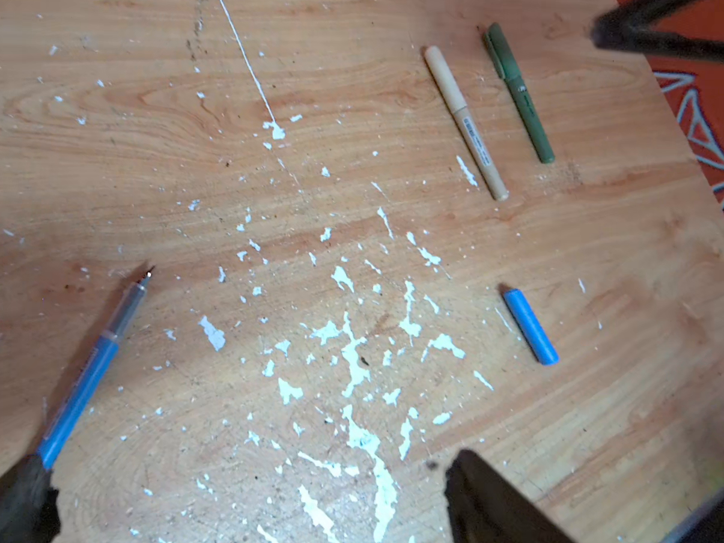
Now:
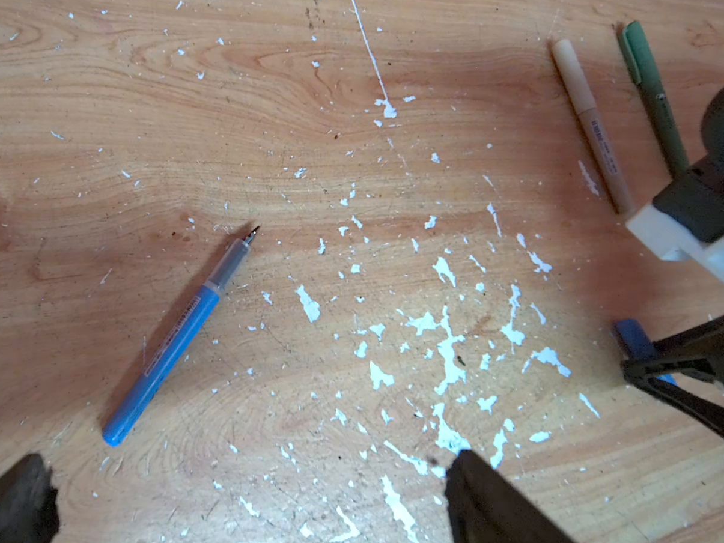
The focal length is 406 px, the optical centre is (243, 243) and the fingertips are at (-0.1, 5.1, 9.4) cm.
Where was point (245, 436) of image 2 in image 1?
[159, 477]
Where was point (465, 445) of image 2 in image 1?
[375, 441]
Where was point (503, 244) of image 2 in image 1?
[395, 244]
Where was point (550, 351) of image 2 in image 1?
[445, 336]
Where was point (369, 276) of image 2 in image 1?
[271, 296]
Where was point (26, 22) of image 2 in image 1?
out of view
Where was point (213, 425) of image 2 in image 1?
[125, 473]
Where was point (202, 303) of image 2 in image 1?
[100, 354]
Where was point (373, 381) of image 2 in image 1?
[283, 396]
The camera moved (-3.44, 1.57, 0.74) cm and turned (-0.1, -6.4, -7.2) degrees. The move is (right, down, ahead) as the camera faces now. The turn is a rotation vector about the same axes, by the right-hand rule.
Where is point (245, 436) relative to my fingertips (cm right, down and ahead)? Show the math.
Match in image 1: (159, 477)
Lens distortion: small
Without the rotation = (159, 477) rotated by (0.1, 6.4, 7.2) degrees = (178, 462)
Shift in x = 178 − 245 = -67 px
Pixels from centre = 178 − 243 = -65 px
Depth = (focal length × move right − pixels from centre × move ahead) ÷ shift = (406 × (-3.44) − (-65) × 0.74) ÷ (-67) = (-1396.64 − (-48.1)) ÷ (-67) = -1348.54 ÷ (-67) = 20.1 cm
Right of the camera ≈ 0.1 cm
Down from the camera ≈ 9.0 cm
From the fingertips = (right, down, depth) − fingertips = (0.1, 9.0, 20.1) − (-0.1, 5.1, 9.4) = (0.2, 3.9, 10.7) cm
Would the fingertips close on that exact spot? no
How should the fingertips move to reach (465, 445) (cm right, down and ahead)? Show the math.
Match in image 1: (375, 441)
Lens distortion: small
Without the rotation = (375, 441) rotated by (0.1, 6.4, 7.2) degrees = (400, 467)
Shift in x = 400 − 465 = -65 px
Pixels from centre = 400 − 243 = 157 px
Depth = (focal length × move right − pixels from centre × move ahead) ÷ shift = (406 × (-3.44) − 157 × 0.74) ÷ (-65) = (-1396.64 − 116.18) ÷ (-65) = -1512.82 ÷ (-65) = 23.3 cm
Right of the camera ≈ 12.7 cm
Down from the camera ≈ 11.0 cm
From the fingertips = (right, down, depth) − fingertips = (12.7, 11.0, 23.3) − (-0.1, 5.1, 9.4) = (12.8, 5.9, 13.9) cm
Would the fingertips close on that exact spot? no
